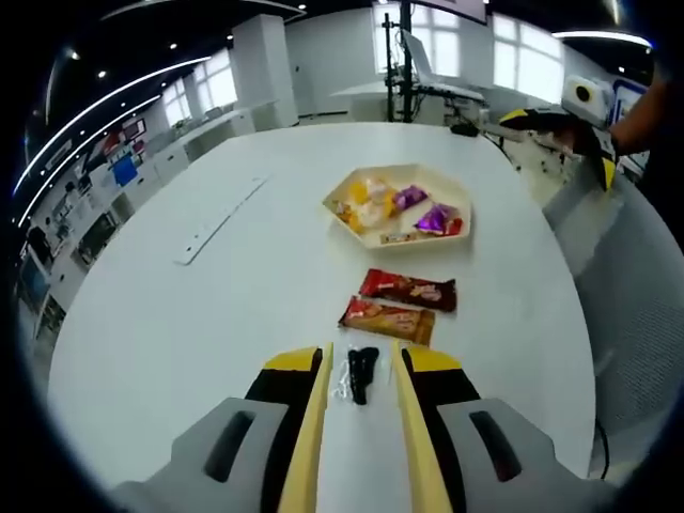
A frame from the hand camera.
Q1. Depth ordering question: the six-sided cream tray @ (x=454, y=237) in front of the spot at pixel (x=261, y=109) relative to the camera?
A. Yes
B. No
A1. A.

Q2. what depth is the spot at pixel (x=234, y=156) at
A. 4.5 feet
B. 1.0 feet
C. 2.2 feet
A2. C.

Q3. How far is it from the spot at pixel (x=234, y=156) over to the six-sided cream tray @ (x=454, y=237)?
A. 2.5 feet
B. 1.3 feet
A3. A.

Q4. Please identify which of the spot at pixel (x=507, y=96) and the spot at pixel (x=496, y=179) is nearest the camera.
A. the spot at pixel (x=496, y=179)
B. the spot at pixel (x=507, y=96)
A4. A.

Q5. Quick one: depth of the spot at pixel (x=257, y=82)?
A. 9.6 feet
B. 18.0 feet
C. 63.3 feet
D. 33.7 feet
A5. A.

